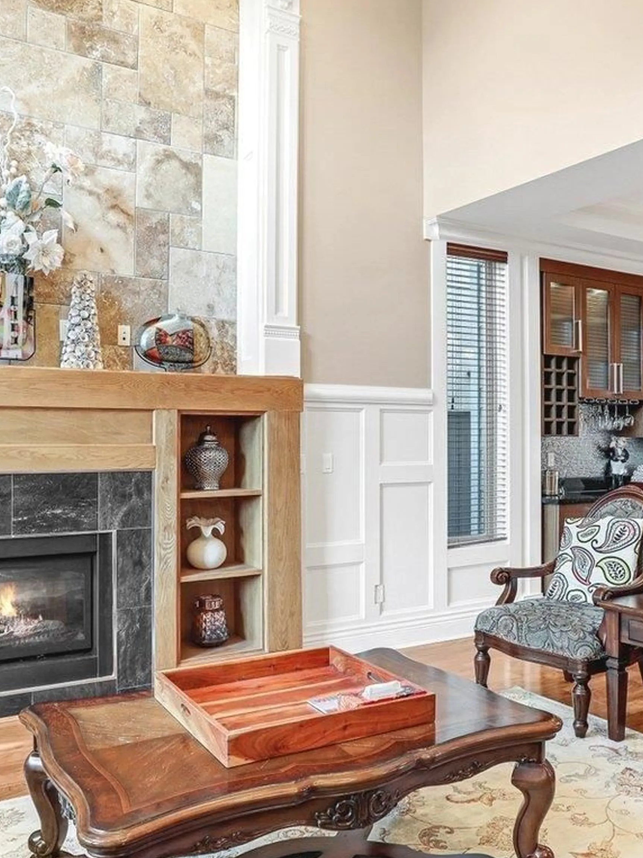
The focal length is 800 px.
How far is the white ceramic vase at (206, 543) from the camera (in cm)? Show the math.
Edge pixels: (206, 517), (206, 570)
Real span ~ 27.2 cm
Span in pixels = 570 - 517 = 53 px
Depth = focal length * real span / span in pixels = 800 * 27.2 / 53 = 410.6 cm
